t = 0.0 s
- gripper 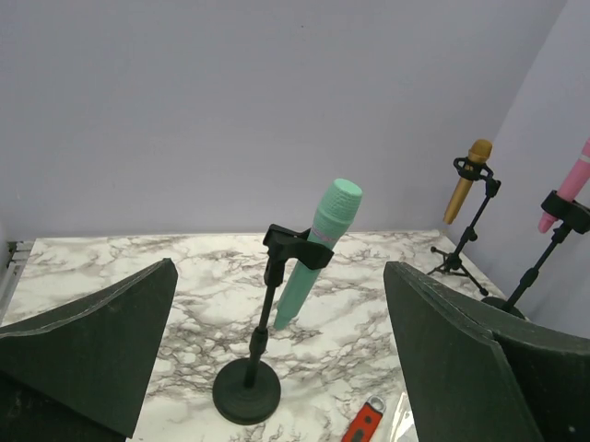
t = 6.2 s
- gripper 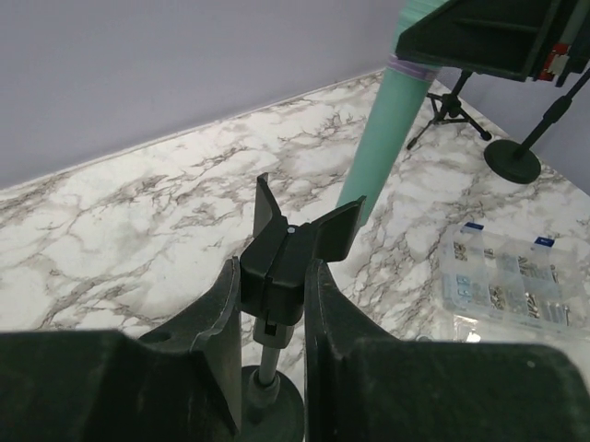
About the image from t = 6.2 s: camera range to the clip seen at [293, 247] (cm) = 14.7
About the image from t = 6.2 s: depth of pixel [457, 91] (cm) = 67.4
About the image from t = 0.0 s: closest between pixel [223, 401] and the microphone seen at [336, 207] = microphone seen at [336, 207]
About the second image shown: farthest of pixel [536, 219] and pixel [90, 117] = pixel [536, 219]
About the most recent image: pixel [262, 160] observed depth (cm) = 61.0
